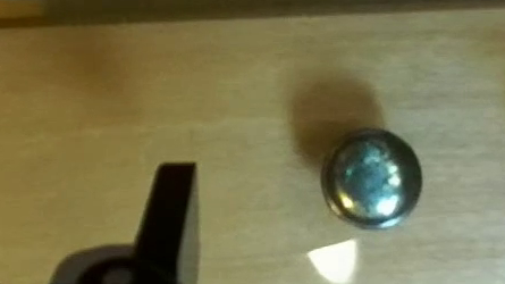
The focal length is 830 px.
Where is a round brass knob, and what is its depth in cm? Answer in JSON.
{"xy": [373, 180], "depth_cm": 18.9}
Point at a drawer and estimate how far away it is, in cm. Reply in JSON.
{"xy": [84, 126], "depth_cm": 21.1}
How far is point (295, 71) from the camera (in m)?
0.209
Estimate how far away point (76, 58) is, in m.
0.211
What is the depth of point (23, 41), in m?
0.212
